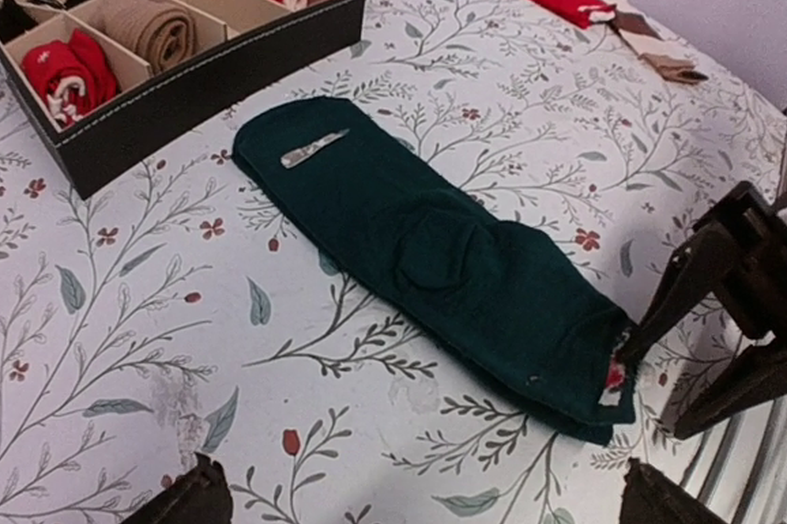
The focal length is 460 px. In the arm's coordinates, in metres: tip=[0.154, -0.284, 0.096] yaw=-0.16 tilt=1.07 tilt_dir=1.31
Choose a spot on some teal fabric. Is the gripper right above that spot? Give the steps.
Teal fabric: pixel (485, 282)
Where the gripper would land: (380, 519)
Offset right in the image ~ 0.043 m
Offset up in the image ~ 0.108 m
Image right, in the arm's axes = (cos(yaw), sin(yaw)) = (cos(-0.16), sin(-0.16)) = (0.987, -0.159)
Image up, in the arm's axes = (-sin(yaw), cos(yaw)) = (0.159, 0.987)
Move = offset right * image right + offset up * image up = 0.043 * (0.987, -0.159) + 0.108 * (0.159, 0.987) = (0.060, 0.100) m
Goal = tip + move = (0.154, -0.284) + (0.060, 0.100) = (0.214, -0.184) m
Length of the move = sqrt(0.060**2 + 0.100**2) = 0.117 m
Lined up (within 0.02 m)? 0.117 >= 0.02, so no
